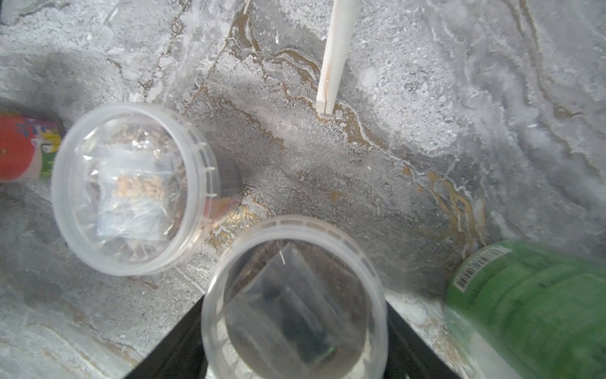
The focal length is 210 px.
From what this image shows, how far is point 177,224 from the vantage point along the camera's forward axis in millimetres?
89

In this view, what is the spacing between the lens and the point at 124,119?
94 mm

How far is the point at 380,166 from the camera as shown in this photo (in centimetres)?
13.8

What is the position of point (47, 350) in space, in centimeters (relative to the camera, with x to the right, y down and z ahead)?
(-19.5, 12.2, 16.8)

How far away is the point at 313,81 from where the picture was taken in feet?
0.471

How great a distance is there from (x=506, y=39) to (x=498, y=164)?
72 mm

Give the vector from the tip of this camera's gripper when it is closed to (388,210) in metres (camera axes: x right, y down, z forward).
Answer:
(0.061, -0.035, 0.043)

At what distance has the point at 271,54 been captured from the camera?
0.482 ft

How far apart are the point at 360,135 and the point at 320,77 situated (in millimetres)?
46

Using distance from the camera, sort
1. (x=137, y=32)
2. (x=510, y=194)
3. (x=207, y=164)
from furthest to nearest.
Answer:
(x=137, y=32) > (x=510, y=194) > (x=207, y=164)

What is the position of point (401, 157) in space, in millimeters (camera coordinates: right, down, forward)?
(70, -17, 137)

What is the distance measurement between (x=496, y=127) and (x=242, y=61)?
6.67 inches

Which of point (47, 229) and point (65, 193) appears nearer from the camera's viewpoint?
point (65, 193)

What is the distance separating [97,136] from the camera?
0.093 meters

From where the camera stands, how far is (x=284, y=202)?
0.478 ft

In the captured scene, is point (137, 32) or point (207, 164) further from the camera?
point (137, 32)

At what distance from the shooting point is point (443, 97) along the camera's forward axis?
0.134 meters

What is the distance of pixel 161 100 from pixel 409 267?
20.4cm

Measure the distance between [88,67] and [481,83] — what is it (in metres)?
0.280

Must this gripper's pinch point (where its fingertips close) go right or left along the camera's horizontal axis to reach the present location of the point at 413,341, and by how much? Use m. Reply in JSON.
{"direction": "right", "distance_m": 0.037}

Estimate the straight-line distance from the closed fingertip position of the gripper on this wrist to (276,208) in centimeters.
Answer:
6.4

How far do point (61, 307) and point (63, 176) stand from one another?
14.6 centimetres

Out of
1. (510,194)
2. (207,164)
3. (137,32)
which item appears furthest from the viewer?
(137,32)

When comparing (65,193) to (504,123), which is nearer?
(65,193)

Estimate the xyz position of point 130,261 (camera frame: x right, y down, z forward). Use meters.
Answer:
(-0.068, 0.030, 0.089)

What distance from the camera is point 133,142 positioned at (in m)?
0.093

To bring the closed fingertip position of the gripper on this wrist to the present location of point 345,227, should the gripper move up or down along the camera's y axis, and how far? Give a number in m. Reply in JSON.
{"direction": "up", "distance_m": 0.024}
